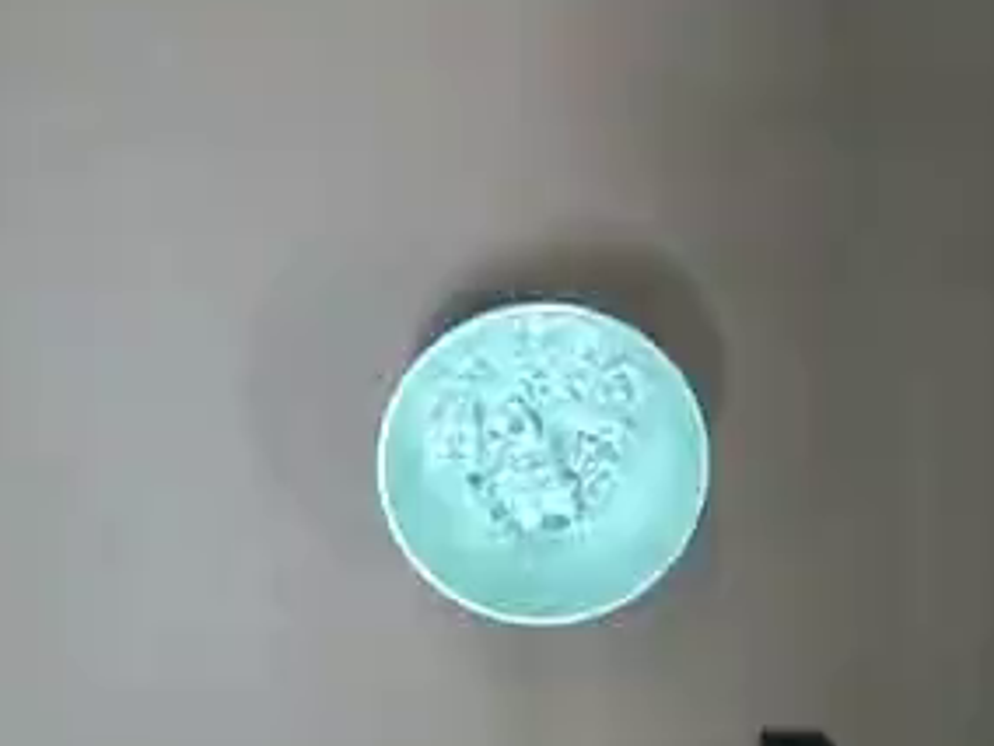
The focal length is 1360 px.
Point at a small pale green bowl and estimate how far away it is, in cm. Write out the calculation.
Pixel: (575, 572)
Edge pixels: (379, 464), (708, 464)
Size in pixels = 708 - 379 = 329 px
Real size ~ 13.7 cm
Depth = focal length * real size / size in pixels = 1360 * 13.7 / 329 = 56.6 cm
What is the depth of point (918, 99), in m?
0.583
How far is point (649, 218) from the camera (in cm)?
59.2
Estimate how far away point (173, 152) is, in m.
0.593
